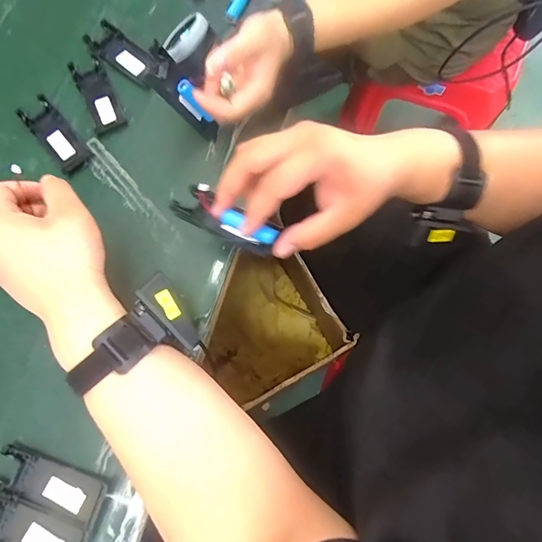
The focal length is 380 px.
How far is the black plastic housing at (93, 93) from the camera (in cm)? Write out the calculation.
Endpoints: (72, 62), (103, 134)
Physical span ≈ 9.0 cm
Span in pixels = √((103 − 72)² + (134 − 62)²) = 78 px
Distance = focal length × physical span ÷ span in pixels = 380 × 9.0 ÷ 78 = 43.8 cm
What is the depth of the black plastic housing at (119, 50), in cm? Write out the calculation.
Endpoints: (83, 35), (149, 86)
Physical span ≈ 9.8 cm
Span in pixels = √((149 − 83)² + (86 − 35)²) = 83 px
Distance = focal length × physical span ÷ span in pixels = 380 × 9.8 ÷ 83 = 44.9 cm
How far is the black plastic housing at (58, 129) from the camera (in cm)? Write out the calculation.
Endpoints: (18, 108), (71, 175)
Physical span ≈ 9.5 cm
Span in pixels = √((71 − 18)² + (175 − 108)²) = 85 px
Distance = focal length × physical span ÷ span in pixels = 380 × 9.5 ÷ 85 = 42.5 cm
